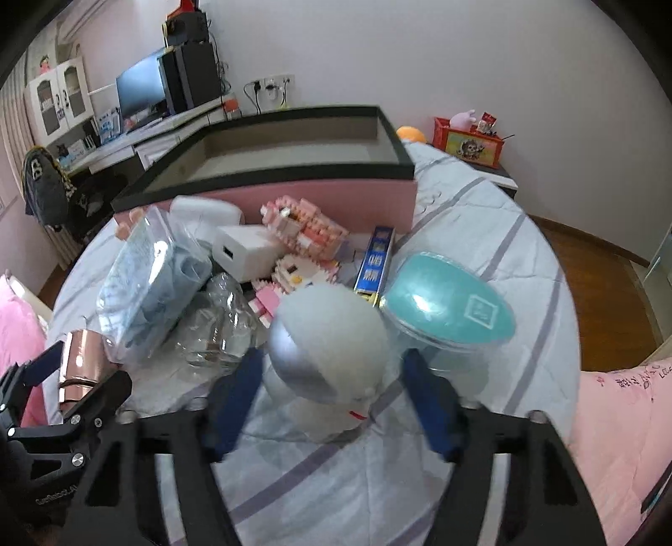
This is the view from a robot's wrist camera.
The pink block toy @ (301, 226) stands 0.044 m high.
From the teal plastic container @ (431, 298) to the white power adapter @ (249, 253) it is 0.102 m.
